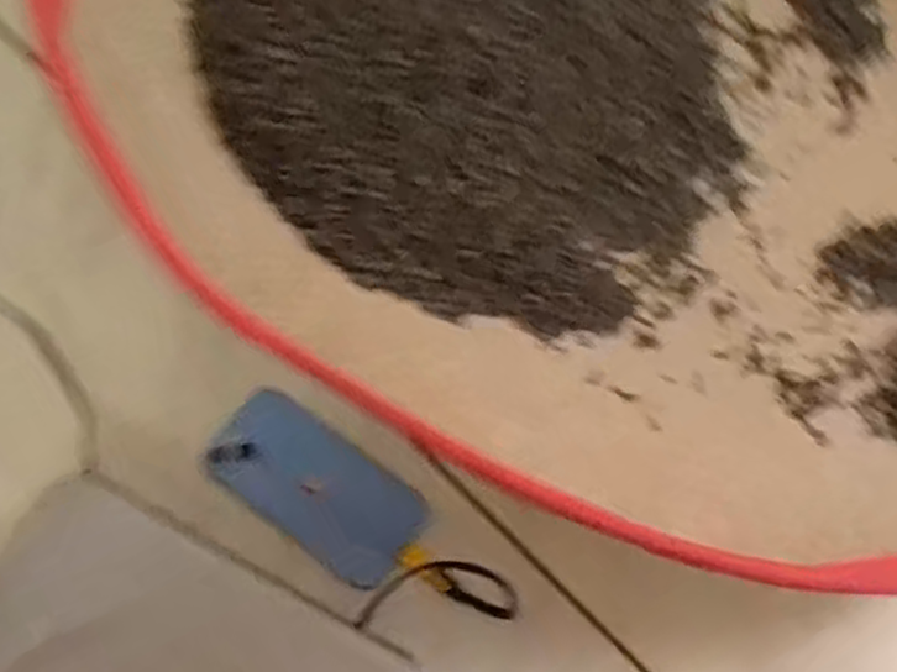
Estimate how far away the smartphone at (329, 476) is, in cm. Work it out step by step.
Edge pixels: (219, 428), (397, 566)
Real size across the view: about 14.7 cm
Apparent size = sqrt((397 - 219)^2 + (566 - 428)^2) = 225 px
Focal length: about 930 px
Distance from the camera = focal length * real size / apparent size = 930 * 14.7 / 225 = 60.8 cm
